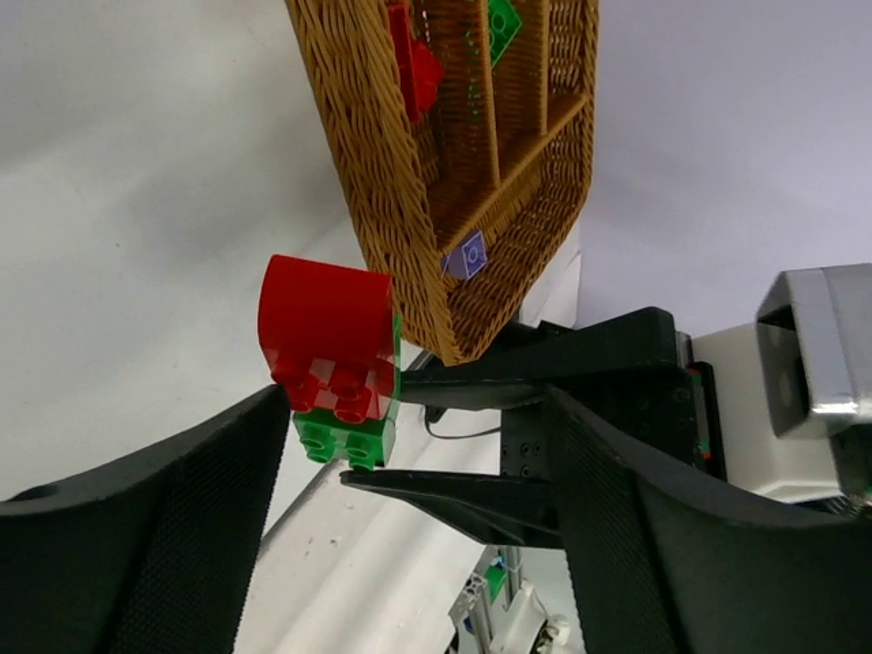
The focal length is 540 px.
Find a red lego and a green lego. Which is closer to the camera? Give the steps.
Red lego: at (324, 316), depth ≈ 13.5 cm
Green lego: at (504, 19), depth ≈ 38.3 cm
Depths: 13.5 < 38.3
Answer: red lego
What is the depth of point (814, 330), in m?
0.128
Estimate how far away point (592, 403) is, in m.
0.192
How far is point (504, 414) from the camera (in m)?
0.231
